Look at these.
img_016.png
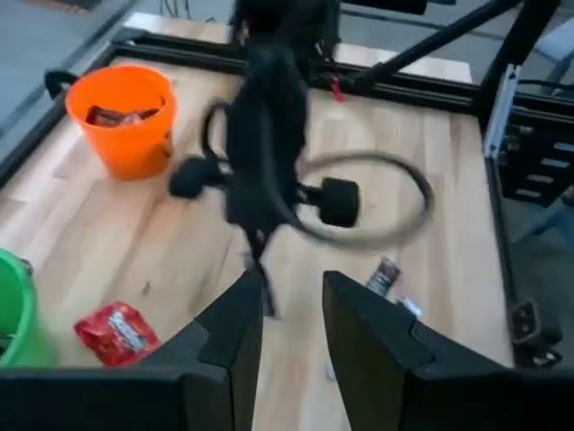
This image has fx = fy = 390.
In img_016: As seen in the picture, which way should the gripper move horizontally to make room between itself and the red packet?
right
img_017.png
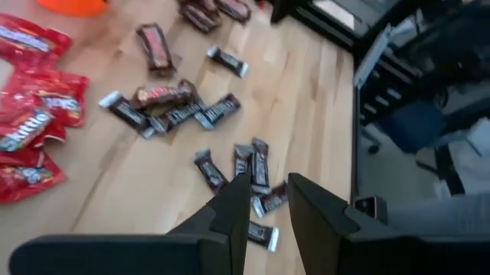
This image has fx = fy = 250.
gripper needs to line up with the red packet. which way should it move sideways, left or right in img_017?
left
